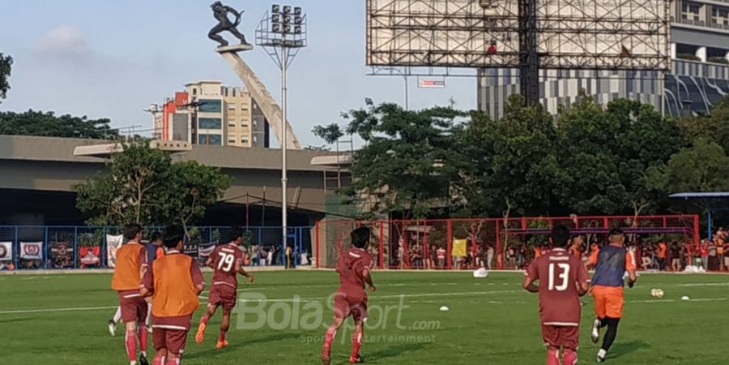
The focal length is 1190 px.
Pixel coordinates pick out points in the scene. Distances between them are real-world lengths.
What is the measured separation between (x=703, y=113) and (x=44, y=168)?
40927 mm

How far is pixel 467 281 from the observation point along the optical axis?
42.4m

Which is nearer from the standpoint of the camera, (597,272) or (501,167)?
(597,272)

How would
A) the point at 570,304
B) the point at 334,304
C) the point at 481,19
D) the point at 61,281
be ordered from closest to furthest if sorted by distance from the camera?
the point at 570,304 < the point at 334,304 < the point at 61,281 < the point at 481,19

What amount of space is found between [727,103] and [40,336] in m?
56.6

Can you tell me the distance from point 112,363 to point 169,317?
3.56 m

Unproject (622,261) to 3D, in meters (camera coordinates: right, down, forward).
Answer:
(3.59, 1.10, 16.62)

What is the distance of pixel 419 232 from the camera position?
6056 cm

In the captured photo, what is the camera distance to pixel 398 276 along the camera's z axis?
49562mm

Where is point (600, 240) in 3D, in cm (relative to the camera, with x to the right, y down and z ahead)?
(1067, 262, 5394)

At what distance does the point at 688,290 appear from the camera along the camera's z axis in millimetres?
34094

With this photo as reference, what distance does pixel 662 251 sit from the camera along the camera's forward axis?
5175 cm

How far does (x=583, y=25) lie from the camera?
218 ft

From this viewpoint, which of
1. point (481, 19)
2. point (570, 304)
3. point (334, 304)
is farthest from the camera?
point (481, 19)

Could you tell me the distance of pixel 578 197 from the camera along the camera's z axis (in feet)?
213

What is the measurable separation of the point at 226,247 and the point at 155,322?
546cm

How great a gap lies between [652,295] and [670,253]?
21944 millimetres

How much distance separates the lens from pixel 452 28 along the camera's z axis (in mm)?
64562

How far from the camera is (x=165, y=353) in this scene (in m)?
13.1

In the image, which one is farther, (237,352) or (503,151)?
(503,151)

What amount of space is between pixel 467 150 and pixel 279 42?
1313 cm

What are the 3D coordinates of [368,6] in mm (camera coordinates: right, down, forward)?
(240, -9439, 64250)
